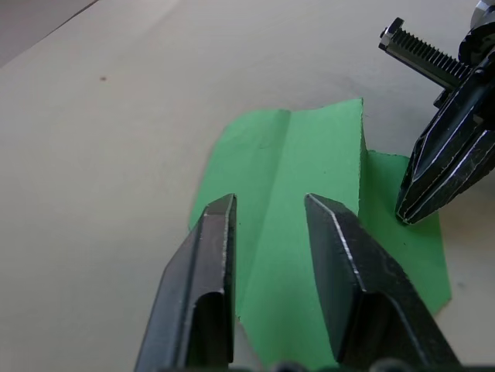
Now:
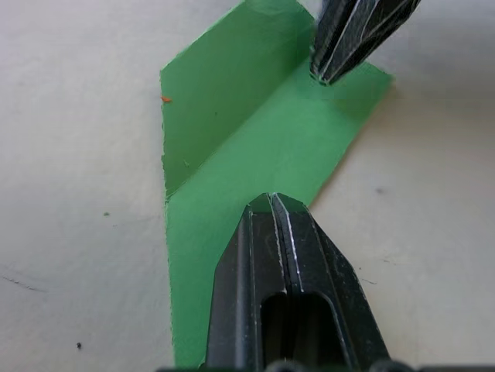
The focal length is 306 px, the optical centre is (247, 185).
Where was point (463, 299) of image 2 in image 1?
out of view
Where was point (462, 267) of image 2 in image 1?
out of view
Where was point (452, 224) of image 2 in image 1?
out of view
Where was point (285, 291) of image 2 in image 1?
on the gripper
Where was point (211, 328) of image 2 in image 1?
on the gripper
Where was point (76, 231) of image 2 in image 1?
hidden
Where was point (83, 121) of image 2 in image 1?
hidden
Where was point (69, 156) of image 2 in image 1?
hidden
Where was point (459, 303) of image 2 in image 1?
out of view
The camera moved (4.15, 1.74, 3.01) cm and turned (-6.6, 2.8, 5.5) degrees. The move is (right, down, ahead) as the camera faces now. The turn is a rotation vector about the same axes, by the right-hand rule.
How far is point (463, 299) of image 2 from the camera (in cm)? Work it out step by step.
Same point in image 1: out of view, so can't triangulate
Estimated depth ≈ 9.1 cm
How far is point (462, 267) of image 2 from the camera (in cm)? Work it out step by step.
Same point in image 1: out of view, so can't triangulate
Estimated depth ≈ 9.6 cm
